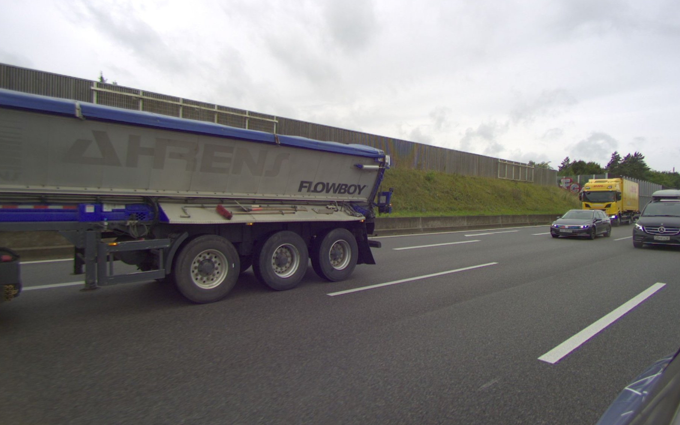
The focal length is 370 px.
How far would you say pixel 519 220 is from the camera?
30.2m

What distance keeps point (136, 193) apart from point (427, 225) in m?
18.6

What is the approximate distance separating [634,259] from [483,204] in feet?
71.2

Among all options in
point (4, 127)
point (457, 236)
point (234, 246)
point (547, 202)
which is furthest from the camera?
point (547, 202)

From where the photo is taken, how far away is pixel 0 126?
14.0 feet

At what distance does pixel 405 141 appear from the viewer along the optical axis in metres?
34.1

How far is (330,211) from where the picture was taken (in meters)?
7.62

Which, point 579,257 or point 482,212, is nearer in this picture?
point 579,257

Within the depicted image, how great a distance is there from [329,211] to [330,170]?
0.81 meters

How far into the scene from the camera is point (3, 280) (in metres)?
4.42

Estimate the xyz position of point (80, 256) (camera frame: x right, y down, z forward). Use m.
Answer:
(-3.88, 0.64, 5.57)

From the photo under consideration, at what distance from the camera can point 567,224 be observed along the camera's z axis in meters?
18.6

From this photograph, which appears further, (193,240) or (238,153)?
(238,153)

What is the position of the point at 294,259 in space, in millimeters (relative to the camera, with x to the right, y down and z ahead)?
(-859, 837, 6981)

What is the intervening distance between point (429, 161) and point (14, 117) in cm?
3486

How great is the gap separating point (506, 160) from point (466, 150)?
8.78m

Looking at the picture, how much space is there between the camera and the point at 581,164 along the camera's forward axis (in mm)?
61960

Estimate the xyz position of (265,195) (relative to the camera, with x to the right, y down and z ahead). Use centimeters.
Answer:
(-138, -31, 687)

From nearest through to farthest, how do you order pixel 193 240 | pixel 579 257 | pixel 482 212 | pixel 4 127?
pixel 4 127
pixel 193 240
pixel 579 257
pixel 482 212

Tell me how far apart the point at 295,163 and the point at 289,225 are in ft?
3.73

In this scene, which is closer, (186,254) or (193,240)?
(193,240)

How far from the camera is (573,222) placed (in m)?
18.3

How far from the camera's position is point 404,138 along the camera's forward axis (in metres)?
34.0
